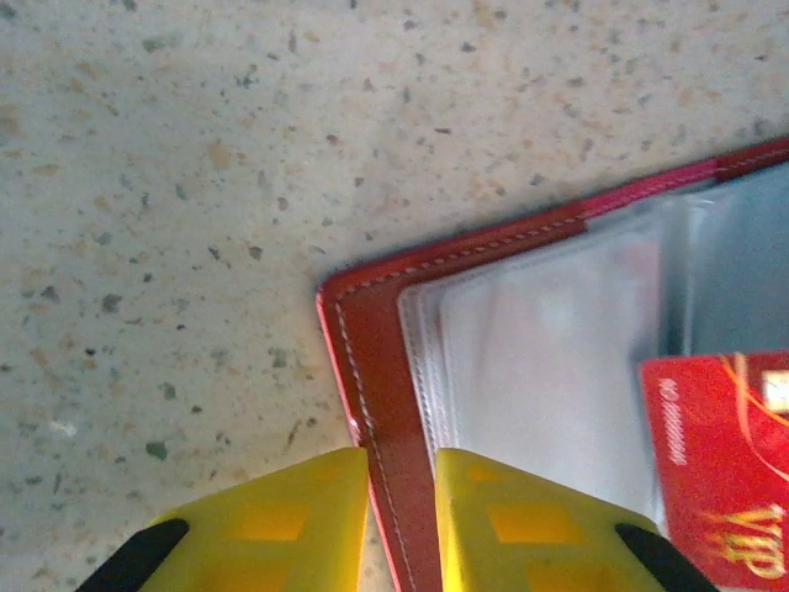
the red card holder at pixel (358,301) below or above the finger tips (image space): above
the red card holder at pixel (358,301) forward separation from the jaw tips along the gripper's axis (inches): 0.5
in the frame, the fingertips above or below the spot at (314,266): below
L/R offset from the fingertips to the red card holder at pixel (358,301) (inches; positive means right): -0.3
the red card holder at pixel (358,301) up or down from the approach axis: up
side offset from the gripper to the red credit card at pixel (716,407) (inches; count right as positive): +2.8
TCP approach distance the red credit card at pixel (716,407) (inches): 0.7
